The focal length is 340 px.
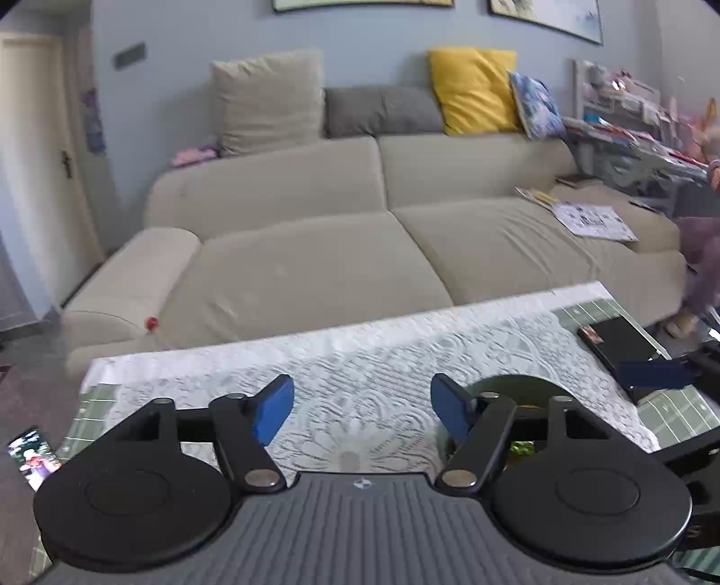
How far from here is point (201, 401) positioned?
0.501 m

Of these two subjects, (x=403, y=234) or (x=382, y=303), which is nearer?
(x=382, y=303)

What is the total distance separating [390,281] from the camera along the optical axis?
778mm

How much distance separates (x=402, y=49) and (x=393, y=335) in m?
1.240

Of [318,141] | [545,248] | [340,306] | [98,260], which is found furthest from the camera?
[98,260]

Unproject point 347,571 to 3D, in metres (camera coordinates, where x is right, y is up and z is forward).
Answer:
(-0.002, -0.041, 0.039)

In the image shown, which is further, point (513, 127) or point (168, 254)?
point (513, 127)

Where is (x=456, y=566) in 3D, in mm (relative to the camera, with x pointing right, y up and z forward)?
(15, -42, 39)

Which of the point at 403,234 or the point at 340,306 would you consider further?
the point at 403,234

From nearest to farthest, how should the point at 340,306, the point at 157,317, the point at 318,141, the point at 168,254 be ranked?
the point at 340,306, the point at 157,317, the point at 168,254, the point at 318,141

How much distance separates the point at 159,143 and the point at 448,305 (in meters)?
1.361

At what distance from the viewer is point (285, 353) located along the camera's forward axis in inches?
23.28

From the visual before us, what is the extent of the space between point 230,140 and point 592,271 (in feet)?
4.371

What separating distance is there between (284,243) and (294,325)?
0.425 metres

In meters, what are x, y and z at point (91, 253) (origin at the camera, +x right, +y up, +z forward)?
(-2.324, 0.407, 2.173)

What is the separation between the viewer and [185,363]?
0.585 m

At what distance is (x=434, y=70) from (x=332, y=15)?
496 mm

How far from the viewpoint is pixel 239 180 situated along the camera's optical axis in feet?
3.779

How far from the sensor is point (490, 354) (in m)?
0.539

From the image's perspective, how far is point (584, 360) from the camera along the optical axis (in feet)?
1.610

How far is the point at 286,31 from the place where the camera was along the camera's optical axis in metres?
1.013

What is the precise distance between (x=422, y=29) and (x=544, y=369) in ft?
4.598

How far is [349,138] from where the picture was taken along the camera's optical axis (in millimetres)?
1208
